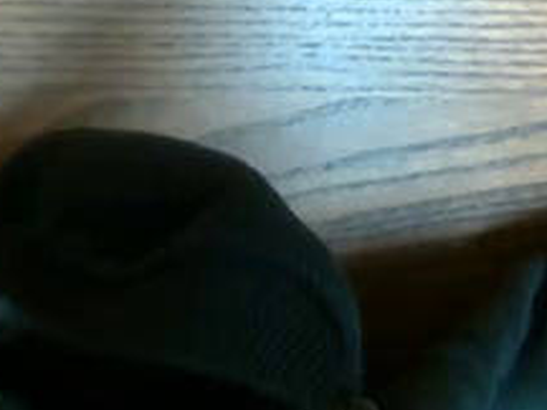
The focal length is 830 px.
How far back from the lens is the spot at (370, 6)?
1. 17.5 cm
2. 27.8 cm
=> 2
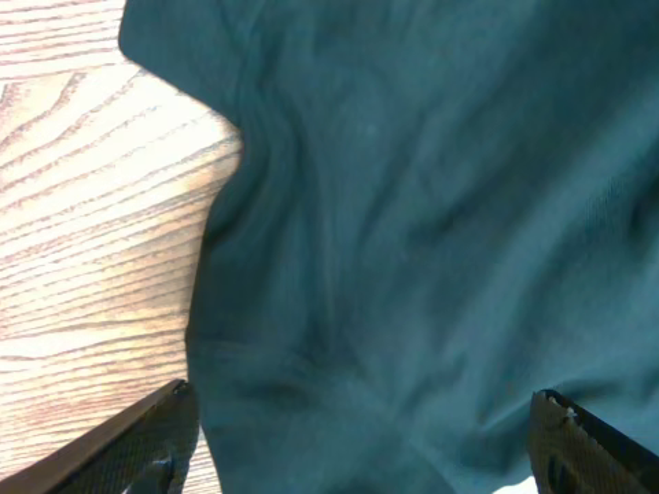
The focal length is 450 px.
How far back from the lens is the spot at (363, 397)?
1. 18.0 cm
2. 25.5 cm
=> 2
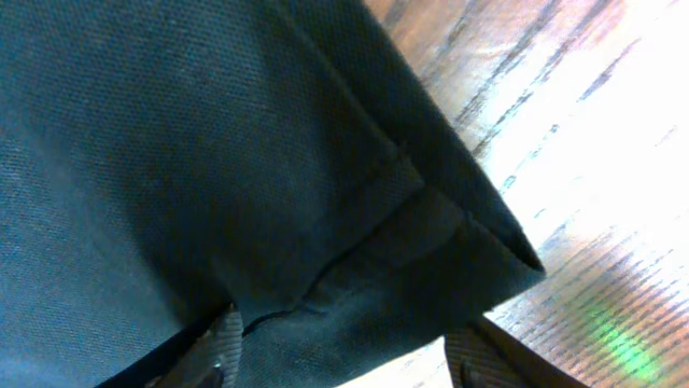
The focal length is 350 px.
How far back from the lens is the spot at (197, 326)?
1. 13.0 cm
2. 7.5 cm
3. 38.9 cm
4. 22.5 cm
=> 2
